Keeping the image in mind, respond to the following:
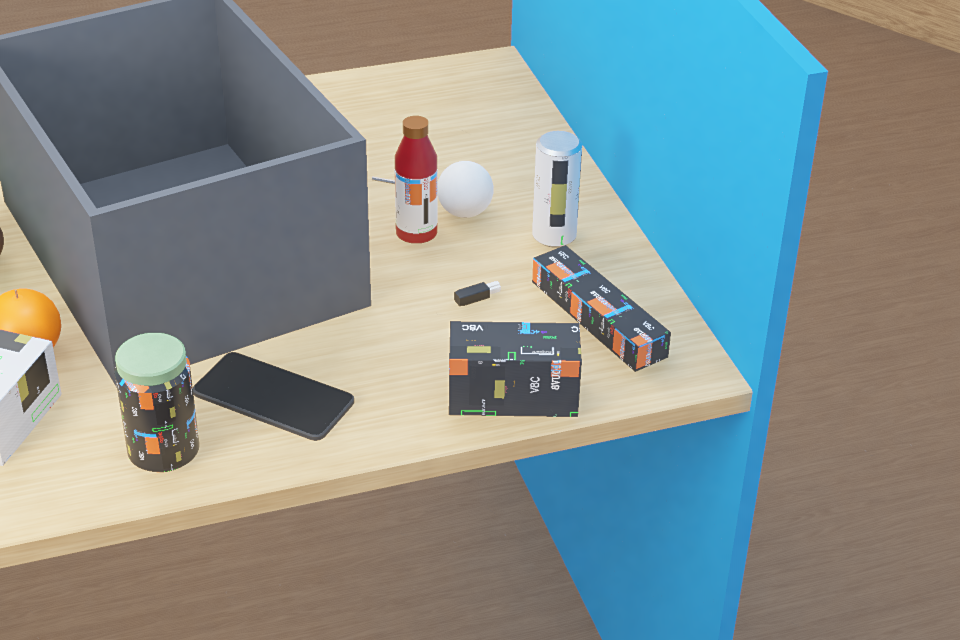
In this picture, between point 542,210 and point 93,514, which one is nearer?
point 93,514

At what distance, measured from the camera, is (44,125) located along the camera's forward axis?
1956 millimetres

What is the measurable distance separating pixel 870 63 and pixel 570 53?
6.281ft

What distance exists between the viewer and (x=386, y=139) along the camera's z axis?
6.974 ft

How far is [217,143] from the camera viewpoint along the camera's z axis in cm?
209.6

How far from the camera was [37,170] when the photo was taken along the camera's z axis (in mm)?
1754

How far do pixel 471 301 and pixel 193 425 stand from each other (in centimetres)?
38.0

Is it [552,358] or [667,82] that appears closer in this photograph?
[552,358]

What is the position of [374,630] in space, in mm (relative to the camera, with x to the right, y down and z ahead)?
(-157, 464, 2441)

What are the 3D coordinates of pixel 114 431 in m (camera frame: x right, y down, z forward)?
(-0.374, 0.114, 1.674)

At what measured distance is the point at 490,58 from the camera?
2.299m

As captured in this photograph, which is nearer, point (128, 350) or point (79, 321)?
point (128, 350)

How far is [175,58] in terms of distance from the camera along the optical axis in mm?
1996

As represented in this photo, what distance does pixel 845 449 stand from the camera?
277.3 centimetres

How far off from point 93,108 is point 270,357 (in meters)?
0.433

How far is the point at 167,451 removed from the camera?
160.5cm

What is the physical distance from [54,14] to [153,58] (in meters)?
2.111
